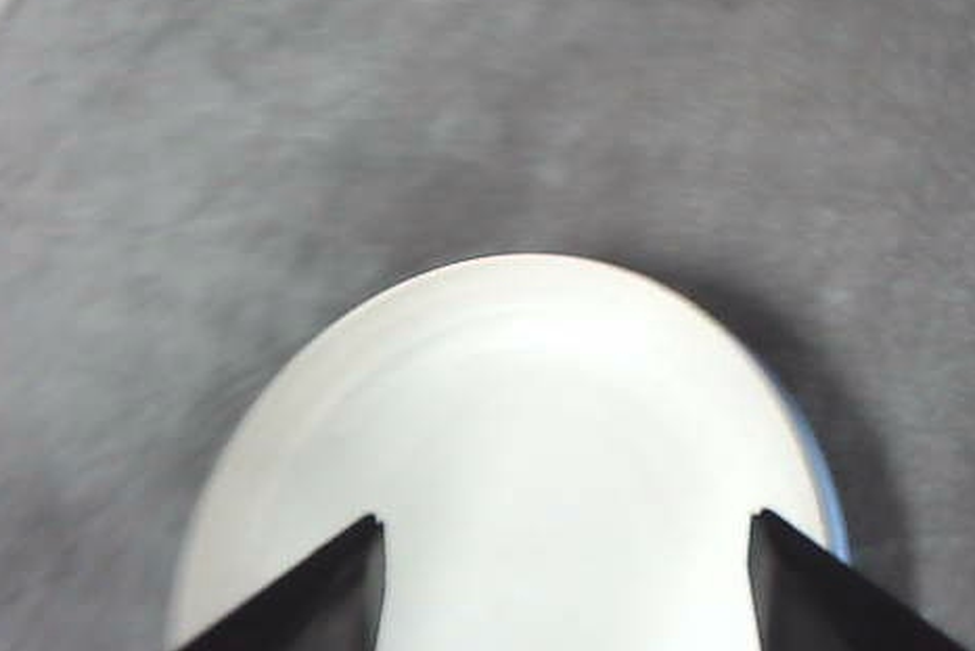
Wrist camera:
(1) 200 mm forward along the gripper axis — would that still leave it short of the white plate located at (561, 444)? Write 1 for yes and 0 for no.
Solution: 0
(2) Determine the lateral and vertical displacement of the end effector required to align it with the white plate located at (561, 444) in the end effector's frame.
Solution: left: 1 mm; down: 73 mm
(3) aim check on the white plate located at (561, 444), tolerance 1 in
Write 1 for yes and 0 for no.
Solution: 0
